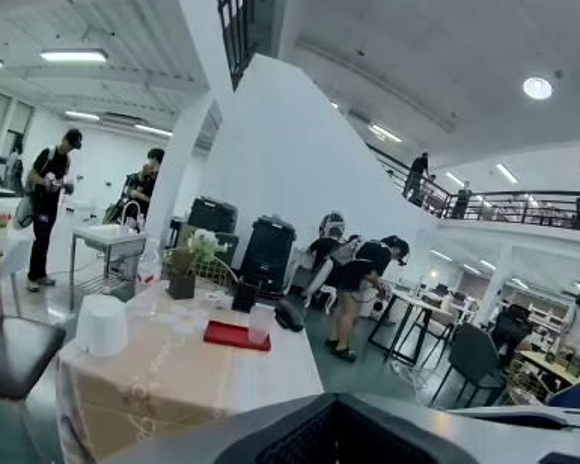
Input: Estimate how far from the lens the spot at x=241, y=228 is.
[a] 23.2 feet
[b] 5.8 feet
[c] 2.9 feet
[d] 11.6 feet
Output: d
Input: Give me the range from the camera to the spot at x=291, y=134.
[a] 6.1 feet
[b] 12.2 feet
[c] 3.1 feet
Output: b
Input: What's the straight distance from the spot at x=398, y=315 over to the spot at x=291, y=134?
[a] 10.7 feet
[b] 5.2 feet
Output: a
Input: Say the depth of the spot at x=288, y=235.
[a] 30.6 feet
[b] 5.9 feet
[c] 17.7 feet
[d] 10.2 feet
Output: d
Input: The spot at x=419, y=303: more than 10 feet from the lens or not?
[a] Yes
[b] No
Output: b
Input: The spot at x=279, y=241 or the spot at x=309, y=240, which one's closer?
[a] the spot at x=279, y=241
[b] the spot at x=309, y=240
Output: a
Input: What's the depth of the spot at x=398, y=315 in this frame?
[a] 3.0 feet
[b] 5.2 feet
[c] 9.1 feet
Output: c
